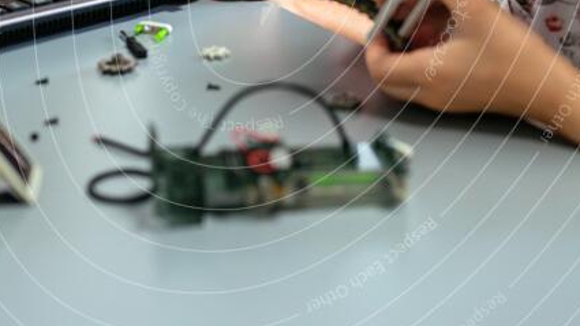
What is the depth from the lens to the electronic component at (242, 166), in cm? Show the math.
Edges: (88, 180), (411, 152)
Real span across the line of sight ≈ 11.4 cm
Span in the image = √((411 - 88)² + (180 - 152)²) = 324 px
Focal length ≈ 1010 px
Distance from the camera = focal length × real span / span in the image = 1010 × 11.4 / 324 = 35.5 cm
